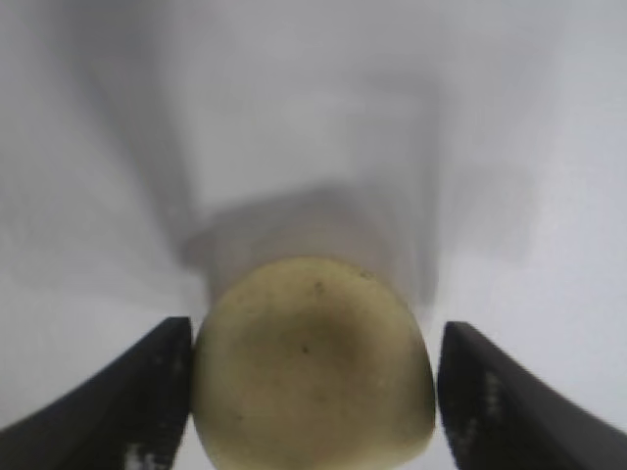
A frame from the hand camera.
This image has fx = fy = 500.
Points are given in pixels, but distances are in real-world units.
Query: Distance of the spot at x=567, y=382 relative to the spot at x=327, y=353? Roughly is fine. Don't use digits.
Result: three inches
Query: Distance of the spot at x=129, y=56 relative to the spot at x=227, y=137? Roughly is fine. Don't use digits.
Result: one inch
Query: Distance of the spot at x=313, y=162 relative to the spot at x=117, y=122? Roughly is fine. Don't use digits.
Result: two inches
